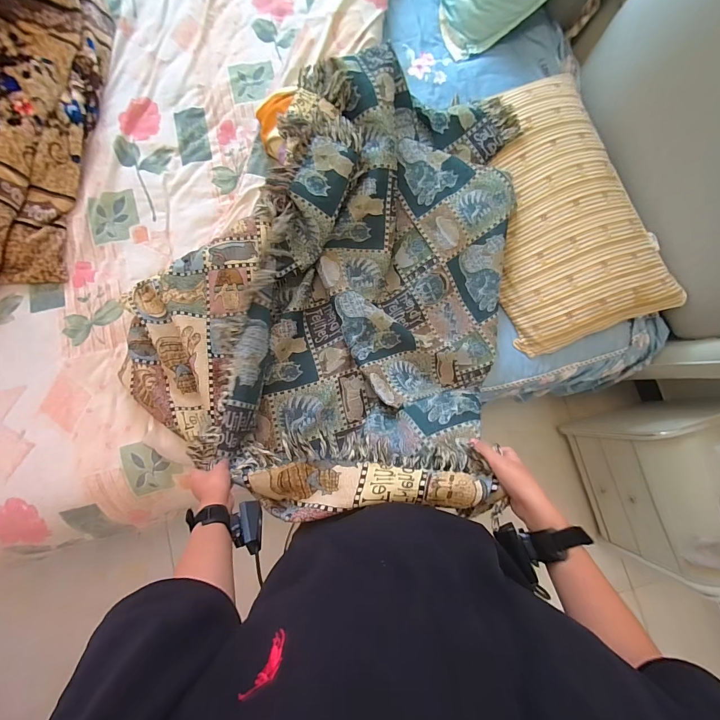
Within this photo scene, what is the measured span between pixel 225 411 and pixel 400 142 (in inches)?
27.83

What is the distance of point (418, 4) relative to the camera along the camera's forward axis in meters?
1.04

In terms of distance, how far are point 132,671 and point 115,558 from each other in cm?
138.1

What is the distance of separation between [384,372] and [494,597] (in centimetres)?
55.3

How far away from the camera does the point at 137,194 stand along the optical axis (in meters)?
0.87

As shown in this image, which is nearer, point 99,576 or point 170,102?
point 170,102

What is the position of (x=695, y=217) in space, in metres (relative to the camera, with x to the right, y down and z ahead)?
(0.767, -0.326, 0.831)

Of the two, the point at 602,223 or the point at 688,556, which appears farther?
the point at 688,556

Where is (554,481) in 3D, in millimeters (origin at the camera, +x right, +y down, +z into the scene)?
(764, 478, 1397)

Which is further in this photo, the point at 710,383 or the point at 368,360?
the point at 710,383

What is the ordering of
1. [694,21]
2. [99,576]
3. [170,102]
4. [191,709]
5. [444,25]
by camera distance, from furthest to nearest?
[99,576] → [444,25] → [170,102] → [694,21] → [191,709]

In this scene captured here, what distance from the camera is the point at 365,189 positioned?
2.547 feet

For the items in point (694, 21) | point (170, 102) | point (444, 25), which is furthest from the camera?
point (444, 25)

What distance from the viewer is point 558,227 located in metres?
0.85

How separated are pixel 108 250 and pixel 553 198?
3.529ft

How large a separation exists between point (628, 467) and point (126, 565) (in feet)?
5.56

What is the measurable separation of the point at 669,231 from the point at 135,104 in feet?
4.49

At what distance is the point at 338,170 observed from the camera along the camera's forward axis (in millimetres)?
730

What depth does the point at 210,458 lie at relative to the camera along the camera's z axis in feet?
2.02

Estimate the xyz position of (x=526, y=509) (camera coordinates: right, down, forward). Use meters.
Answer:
(0.215, 0.195, 0.461)

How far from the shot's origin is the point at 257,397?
0.70 metres

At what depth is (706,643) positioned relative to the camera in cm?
122.5

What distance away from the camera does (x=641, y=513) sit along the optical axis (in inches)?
40.45
